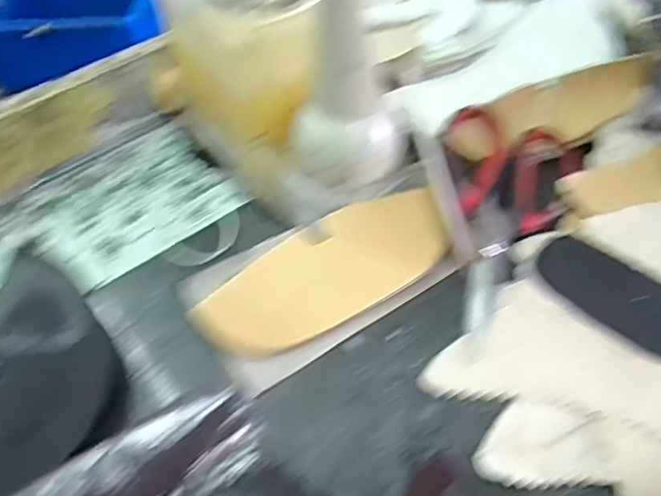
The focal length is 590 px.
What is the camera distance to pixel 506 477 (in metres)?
0.297

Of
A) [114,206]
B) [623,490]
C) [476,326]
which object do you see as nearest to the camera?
[623,490]

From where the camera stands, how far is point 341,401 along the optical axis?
333mm

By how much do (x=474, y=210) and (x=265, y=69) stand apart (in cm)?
16.2

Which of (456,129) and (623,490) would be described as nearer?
(623,490)

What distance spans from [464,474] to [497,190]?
188mm

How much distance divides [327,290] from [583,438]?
0.164 meters

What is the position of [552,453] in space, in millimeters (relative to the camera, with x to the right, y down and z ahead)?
(118, 109, 308)

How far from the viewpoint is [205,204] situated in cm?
46.5

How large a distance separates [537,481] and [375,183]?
0.639ft

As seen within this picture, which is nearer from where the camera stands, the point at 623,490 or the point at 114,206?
the point at 623,490

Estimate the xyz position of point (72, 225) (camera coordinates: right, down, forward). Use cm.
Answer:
(-19.2, -1.7, 44.4)

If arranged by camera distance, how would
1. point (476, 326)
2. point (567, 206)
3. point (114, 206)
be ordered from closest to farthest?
point (476, 326) < point (567, 206) < point (114, 206)

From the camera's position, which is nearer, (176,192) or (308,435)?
(308,435)

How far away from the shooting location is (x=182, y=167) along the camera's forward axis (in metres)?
0.487

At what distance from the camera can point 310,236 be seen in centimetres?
36.2

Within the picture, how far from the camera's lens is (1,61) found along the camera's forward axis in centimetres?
116.9

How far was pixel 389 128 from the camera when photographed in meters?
0.371

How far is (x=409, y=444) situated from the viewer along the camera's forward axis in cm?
31.4

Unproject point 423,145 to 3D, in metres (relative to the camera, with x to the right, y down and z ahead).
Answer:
(0.061, -0.067, 0.380)

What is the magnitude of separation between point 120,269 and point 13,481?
0.155m

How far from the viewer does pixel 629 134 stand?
430 millimetres

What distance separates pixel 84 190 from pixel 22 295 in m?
0.118
